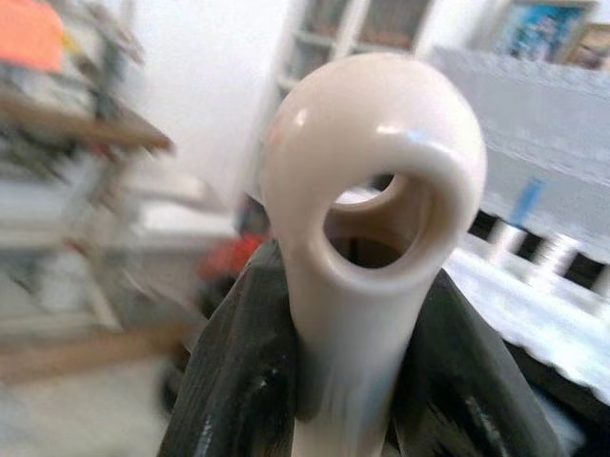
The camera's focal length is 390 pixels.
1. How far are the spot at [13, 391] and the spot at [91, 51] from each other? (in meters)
0.851 m.
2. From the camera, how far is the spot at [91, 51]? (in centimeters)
92.3 cm.
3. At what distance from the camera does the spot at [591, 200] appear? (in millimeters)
879 mm.
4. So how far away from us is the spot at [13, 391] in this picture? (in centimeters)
93.8 cm.
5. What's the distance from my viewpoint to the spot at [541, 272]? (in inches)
30.6 in.
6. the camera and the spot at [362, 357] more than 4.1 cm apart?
Yep.
